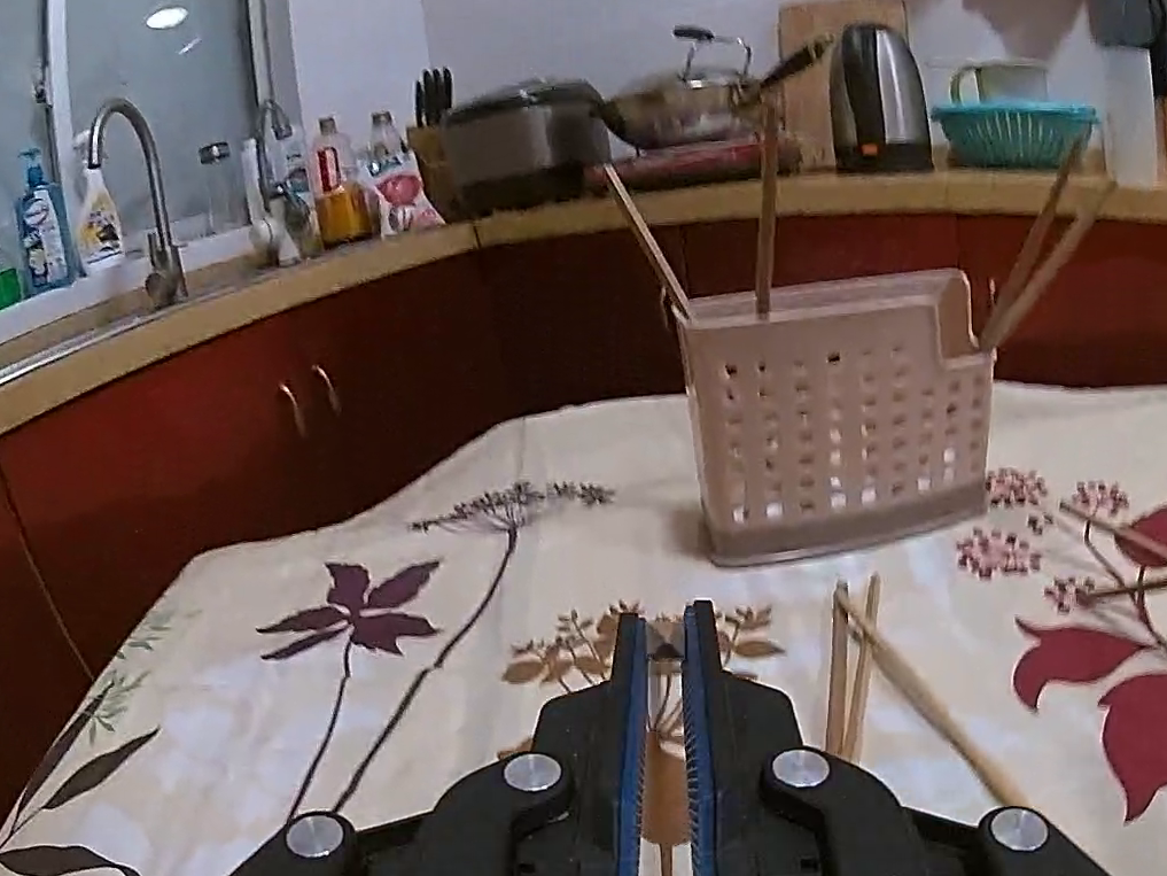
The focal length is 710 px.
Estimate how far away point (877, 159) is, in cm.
88.8
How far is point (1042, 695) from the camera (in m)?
0.272
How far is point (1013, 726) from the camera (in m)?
0.260
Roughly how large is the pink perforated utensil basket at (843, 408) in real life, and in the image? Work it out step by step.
True size ~ 15.9 cm
Edge pixels: (827, 282), (862, 544)
Apparent size = sqrt((862 - 827)**2 + (544 - 282)**2) = 264 px
